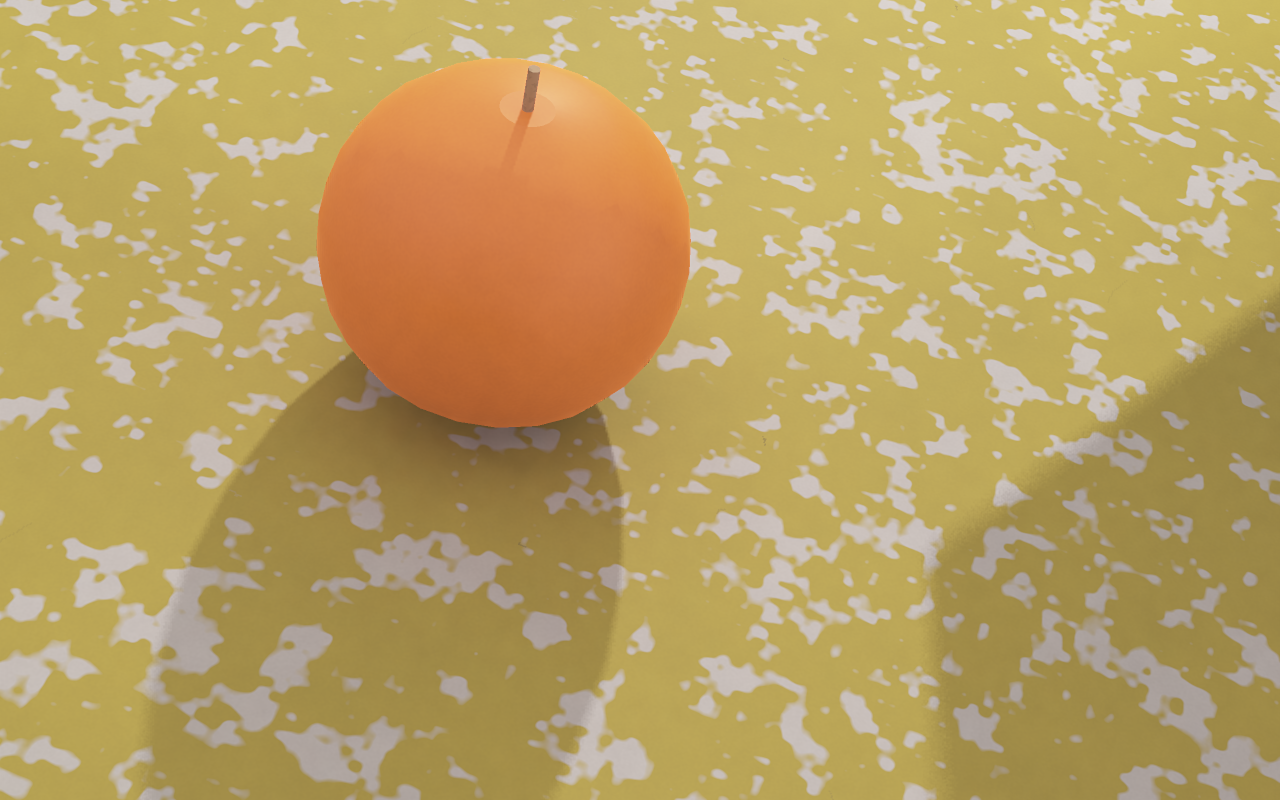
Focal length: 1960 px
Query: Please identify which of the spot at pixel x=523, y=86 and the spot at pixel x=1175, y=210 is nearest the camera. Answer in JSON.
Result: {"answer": "spot at pixel x=523, y=86"}
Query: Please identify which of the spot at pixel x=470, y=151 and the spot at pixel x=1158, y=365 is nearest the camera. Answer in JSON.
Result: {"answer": "spot at pixel x=470, y=151"}
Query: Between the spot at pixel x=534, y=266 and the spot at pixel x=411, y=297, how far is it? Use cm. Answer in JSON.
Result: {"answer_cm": 2.6}
